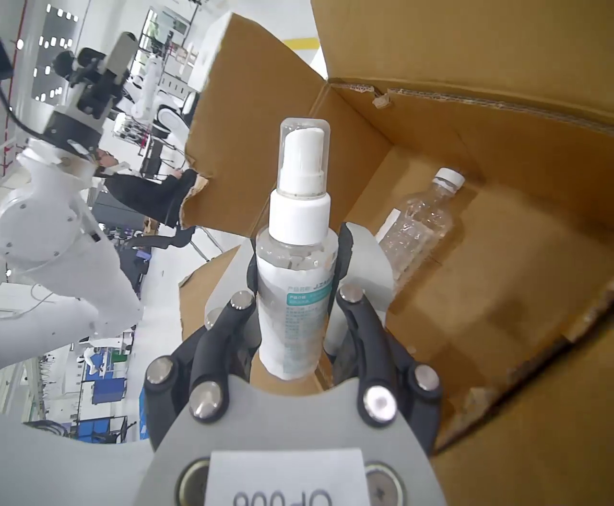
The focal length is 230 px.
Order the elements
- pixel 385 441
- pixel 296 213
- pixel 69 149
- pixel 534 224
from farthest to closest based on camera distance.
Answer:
pixel 69 149, pixel 534 224, pixel 296 213, pixel 385 441

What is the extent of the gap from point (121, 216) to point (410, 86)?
16.112ft

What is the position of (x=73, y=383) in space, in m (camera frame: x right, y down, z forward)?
(-4.349, 2.656, 4.176)

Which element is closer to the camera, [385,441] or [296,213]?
[385,441]

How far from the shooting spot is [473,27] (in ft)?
0.365

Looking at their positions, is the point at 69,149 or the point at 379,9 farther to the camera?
the point at 69,149

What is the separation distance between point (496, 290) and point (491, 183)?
11.8 centimetres

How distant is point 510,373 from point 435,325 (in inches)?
3.21

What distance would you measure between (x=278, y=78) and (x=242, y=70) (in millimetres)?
39

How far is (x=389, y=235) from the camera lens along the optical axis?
0.280 meters

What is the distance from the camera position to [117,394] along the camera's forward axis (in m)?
4.451

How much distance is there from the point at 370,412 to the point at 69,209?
0.365m

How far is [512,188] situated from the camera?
0.227 meters

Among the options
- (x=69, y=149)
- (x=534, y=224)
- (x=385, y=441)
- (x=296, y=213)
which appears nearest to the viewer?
(x=385, y=441)

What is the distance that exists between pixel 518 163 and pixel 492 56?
0.328 ft

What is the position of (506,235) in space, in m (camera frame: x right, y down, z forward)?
(0.220, -0.012, 0.226)

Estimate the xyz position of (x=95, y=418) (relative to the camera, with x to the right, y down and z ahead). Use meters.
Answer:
(-3.742, 3.197, 3.973)

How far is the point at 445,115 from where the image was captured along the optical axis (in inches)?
6.93

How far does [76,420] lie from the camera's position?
3887 millimetres

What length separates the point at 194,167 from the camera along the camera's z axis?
259mm

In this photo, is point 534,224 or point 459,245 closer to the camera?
point 534,224

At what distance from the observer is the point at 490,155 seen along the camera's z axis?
0.190 metres

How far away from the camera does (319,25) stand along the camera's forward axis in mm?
218
